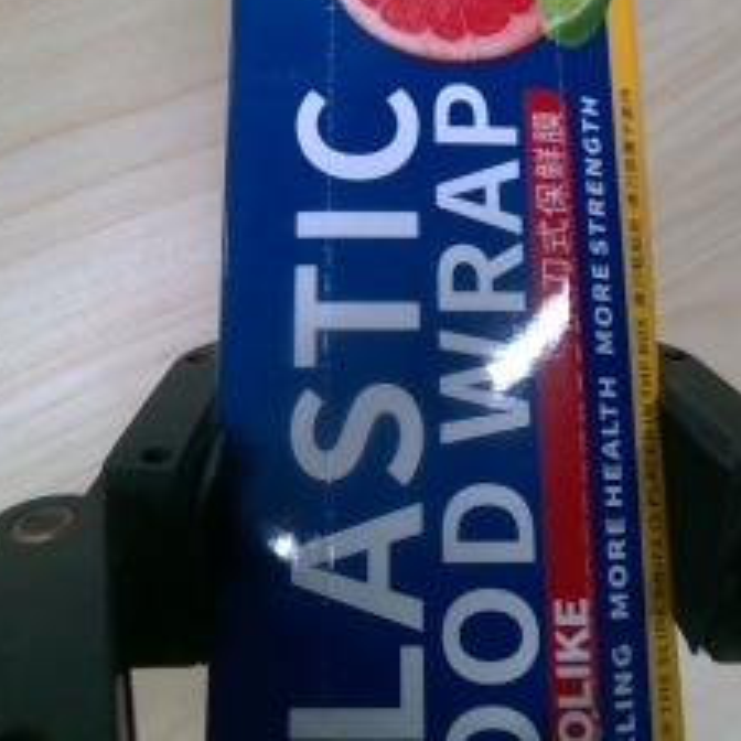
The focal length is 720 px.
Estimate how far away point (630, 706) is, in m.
0.07
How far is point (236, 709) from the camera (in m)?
0.07
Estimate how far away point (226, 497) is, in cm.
7.9
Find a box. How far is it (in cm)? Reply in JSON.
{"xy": [444, 600], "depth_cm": 7.2}
